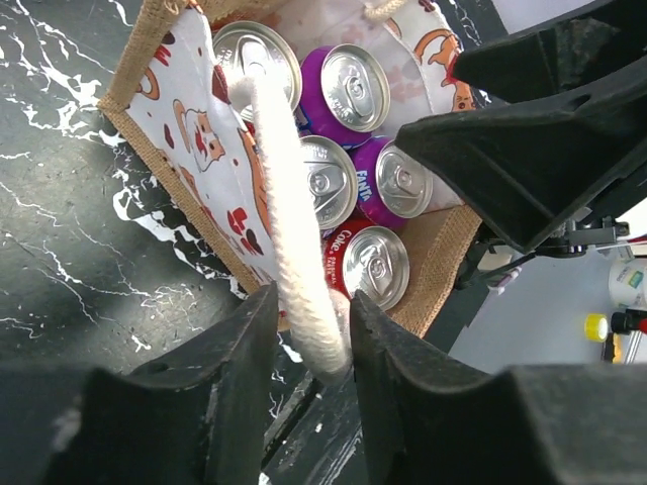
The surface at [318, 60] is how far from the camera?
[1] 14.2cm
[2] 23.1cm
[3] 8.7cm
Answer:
2
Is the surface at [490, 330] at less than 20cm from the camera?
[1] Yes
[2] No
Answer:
2
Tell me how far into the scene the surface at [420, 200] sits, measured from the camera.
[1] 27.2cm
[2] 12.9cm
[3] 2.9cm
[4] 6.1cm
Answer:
1
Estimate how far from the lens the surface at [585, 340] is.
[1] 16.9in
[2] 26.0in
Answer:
2
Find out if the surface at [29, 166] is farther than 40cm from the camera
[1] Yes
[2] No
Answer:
2
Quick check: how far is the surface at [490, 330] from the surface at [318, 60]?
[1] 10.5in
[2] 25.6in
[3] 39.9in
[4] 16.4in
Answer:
4
